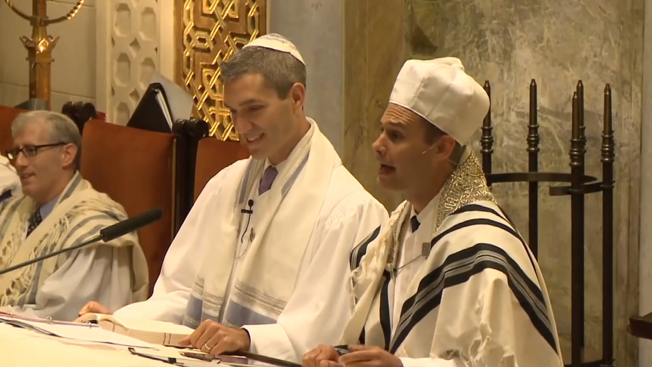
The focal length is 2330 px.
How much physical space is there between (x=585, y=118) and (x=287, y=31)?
5.28ft

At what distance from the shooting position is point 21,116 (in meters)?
9.94

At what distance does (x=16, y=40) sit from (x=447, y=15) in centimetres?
499

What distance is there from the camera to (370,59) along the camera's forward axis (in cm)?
1052

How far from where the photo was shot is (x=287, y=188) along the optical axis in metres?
7.50

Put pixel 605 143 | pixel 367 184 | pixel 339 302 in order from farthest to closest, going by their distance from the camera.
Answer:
1. pixel 367 184
2. pixel 605 143
3. pixel 339 302

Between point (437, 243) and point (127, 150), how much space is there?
4.63 metres

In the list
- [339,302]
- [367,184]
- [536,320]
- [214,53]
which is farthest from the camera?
[214,53]

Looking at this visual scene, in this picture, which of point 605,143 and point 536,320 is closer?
point 536,320

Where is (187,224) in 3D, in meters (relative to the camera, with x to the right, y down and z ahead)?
(-0.49, 0.14, 8.21)

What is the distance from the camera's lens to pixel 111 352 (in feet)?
17.3

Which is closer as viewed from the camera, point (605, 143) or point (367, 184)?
point (605, 143)

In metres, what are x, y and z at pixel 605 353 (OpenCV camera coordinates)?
(1.07, 0.65, 8.91)

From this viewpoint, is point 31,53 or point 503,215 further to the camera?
point 31,53

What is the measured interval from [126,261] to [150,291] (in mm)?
844

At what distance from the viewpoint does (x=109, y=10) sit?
538 inches

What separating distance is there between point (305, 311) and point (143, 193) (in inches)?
125

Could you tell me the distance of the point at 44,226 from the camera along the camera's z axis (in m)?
9.51

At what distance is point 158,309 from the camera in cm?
774

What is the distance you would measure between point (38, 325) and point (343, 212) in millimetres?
1405

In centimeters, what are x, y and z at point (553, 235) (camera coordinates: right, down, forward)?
(100, 23, 1029)

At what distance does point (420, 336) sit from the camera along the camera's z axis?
18.4 ft

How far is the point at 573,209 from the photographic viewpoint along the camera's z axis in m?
8.85
